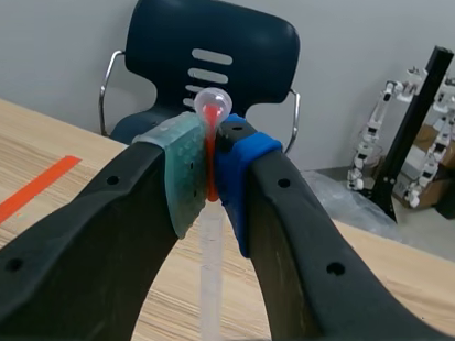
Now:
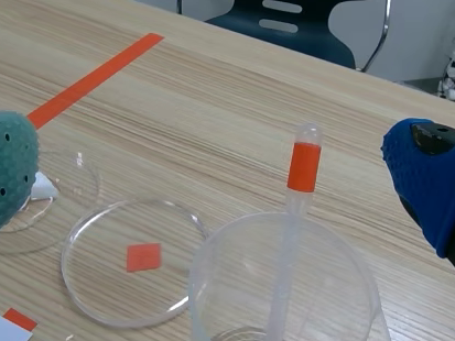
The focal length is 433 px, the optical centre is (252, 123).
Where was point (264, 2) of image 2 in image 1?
[185, 100]
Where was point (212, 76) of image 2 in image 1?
hidden
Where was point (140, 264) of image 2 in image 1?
out of view
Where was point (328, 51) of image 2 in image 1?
hidden
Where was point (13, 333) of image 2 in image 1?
out of view
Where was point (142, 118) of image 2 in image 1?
hidden
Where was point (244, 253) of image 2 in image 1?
out of view
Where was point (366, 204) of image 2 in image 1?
[257, 331]
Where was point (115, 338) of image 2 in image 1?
out of view
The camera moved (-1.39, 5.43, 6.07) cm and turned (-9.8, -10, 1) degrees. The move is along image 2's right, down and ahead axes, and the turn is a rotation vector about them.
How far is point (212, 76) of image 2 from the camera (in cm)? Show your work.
Match in image 1: hidden, so can't triangulate
Estimated depth ≈ 45.1 cm
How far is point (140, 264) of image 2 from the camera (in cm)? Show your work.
Match in image 1: out of view, so can't triangulate
Estimated depth ≈ 26.9 cm
